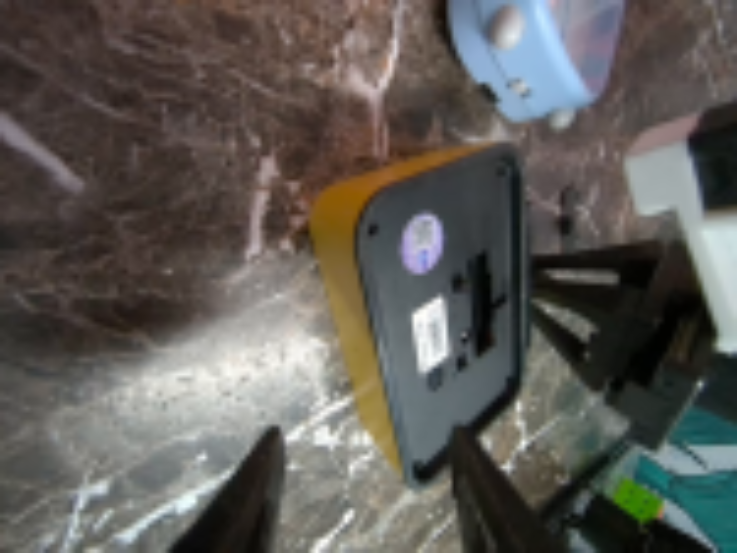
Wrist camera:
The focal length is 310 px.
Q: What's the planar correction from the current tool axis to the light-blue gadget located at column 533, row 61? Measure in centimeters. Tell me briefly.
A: I'd say 7.2 centimetres right and 10.2 centimetres up.
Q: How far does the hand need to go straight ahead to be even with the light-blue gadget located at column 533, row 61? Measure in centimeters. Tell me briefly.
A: Something like 9.2 centimetres.
